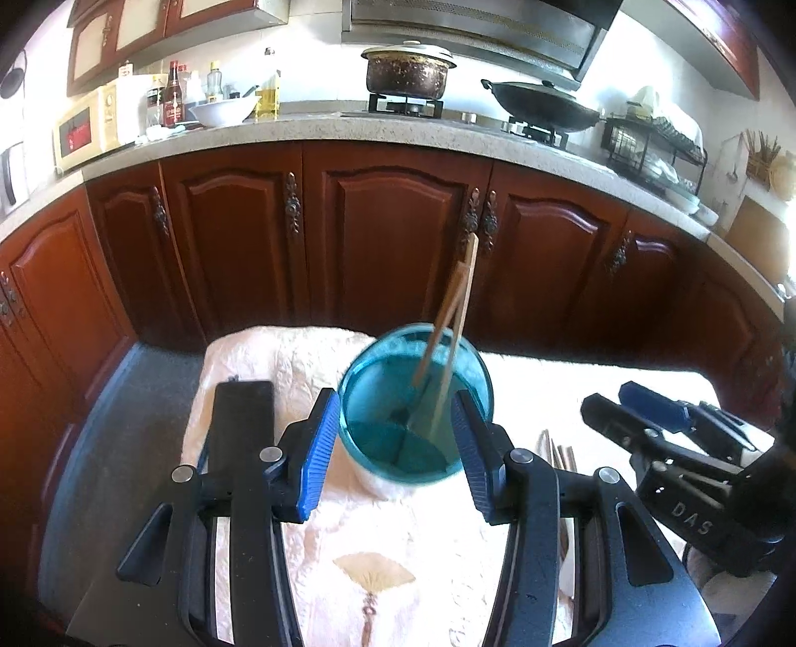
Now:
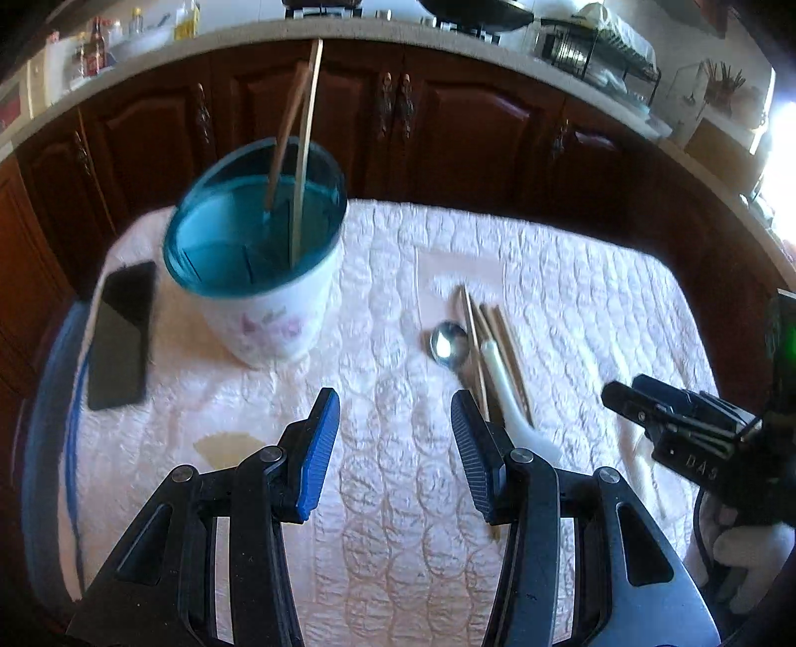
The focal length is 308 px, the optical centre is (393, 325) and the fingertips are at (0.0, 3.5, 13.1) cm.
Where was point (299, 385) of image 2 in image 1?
[424, 517]
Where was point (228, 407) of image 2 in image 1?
[362, 532]
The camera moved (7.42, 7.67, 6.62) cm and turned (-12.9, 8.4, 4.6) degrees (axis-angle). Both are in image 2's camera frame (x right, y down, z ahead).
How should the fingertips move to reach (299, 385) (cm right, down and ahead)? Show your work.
In image 1: (424, 517)
Lens distortion: too large to triangulate
Estimated depth ≈ 23.2 cm
Right of the camera ≈ -7.5 cm
Down from the camera ≈ 4.7 cm
From the fingertips = (right, down, depth) − fingertips = (-7.5, 4.7, 23.2) − (0.0, 3.5, 13.1) = (-7.5, 1.2, 10.1) cm
Would closing now pinch that exact spot? no
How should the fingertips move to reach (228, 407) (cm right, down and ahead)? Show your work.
In image 1: (362, 532)
Lens distortion: too large to triangulate
Estimated depth ≈ 20.8 cm
Right of the camera ≈ -12.8 cm
Down from the camera ≈ 6.4 cm
From the fingertips = (right, down, depth) − fingertips = (-12.8, 6.4, 20.8) − (0.0, 3.5, 13.1) = (-12.8, 2.9, 7.7) cm
Would closing now pinch that exact spot? no
